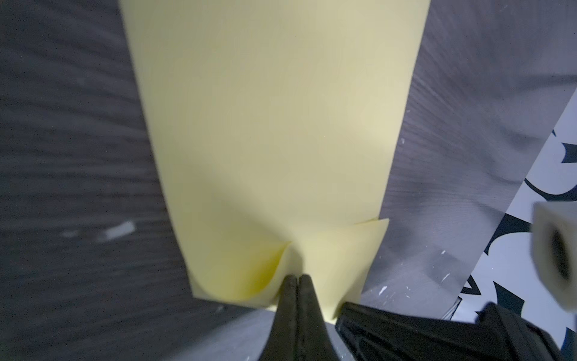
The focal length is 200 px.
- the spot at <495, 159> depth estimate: 9.3 in.
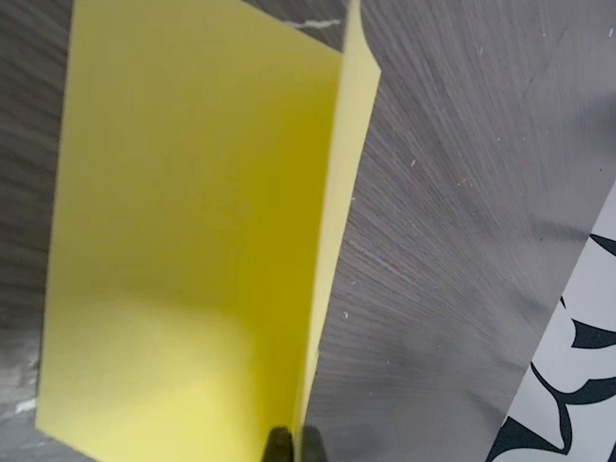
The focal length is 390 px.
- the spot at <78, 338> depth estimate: 3.5 in.
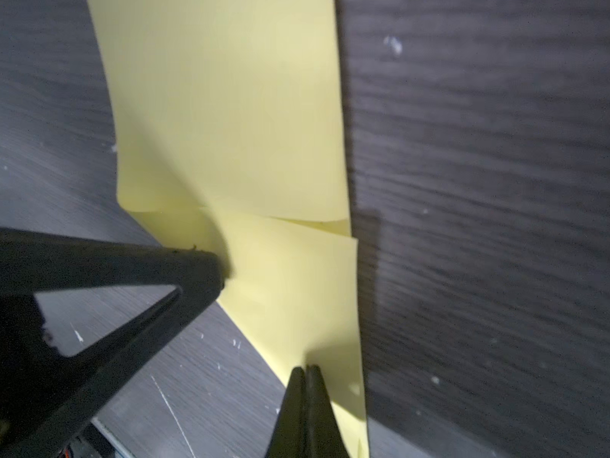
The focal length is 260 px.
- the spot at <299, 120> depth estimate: 2.7 in.
